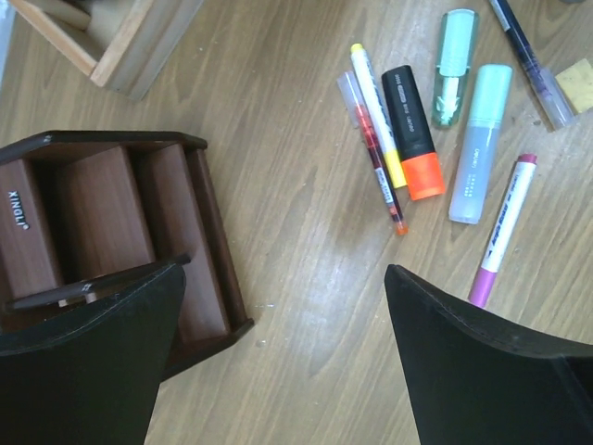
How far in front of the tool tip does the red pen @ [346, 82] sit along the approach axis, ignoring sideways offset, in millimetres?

204 millimetres.

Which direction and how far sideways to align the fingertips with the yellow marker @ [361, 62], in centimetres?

Right: 5.8 centimetres.

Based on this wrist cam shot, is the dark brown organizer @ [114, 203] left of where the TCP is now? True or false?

True.

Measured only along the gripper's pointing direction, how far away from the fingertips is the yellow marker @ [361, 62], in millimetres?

211 millimetres.

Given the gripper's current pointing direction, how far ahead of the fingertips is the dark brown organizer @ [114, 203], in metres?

0.112 metres.

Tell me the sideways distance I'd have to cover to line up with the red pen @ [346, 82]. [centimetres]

Right: 4.7 centimetres.

